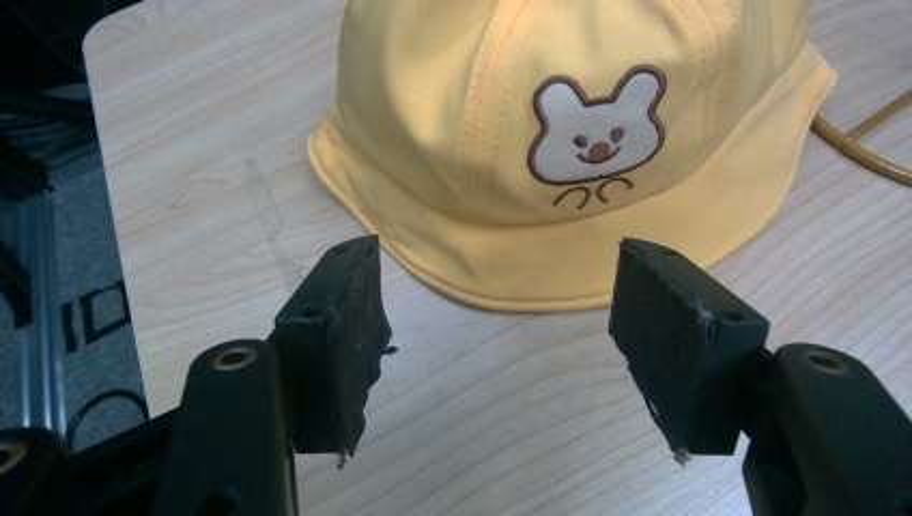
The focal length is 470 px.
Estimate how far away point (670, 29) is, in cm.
13.7
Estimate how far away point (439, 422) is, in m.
0.19
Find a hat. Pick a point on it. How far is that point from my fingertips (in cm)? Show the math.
Where the fingertips would meet: at (495, 289), depth ≈ 11.4 cm
Hat: at (545, 127), depth ≈ 15.0 cm
Ahead = object depth - fingertip depth = 15.0 - 11.4 = 3.6 cm
Right of the fingertips ≈ 1.9 cm
Down from the fingertips ≈ -4.9 cm
Straight-line distance = √(ahead² + right² + down²) = √(3.6² + 1.9² + (-4.9)²) = 6.4 cm
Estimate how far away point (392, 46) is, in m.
0.15
